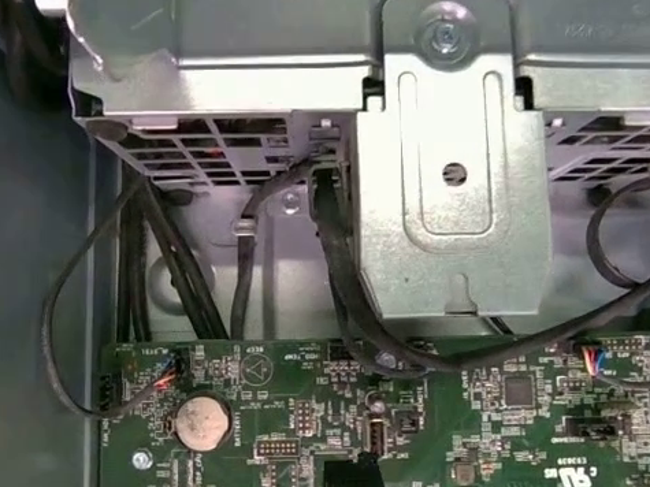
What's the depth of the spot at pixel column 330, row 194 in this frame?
154mm
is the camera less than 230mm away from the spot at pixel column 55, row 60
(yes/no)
yes
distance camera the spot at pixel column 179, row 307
227mm
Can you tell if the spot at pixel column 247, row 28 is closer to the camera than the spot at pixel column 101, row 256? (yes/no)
yes
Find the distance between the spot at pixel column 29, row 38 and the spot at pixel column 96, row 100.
21mm
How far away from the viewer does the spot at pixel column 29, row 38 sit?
136mm
